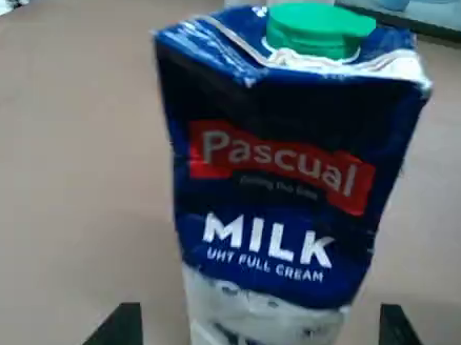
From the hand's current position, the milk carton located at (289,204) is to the right.
